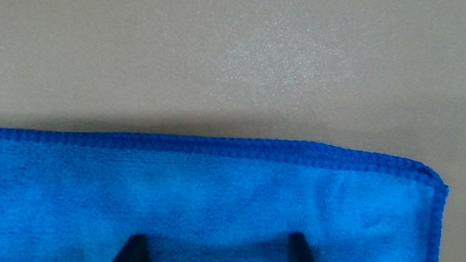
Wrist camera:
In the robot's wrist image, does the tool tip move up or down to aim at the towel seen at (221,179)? Go up.
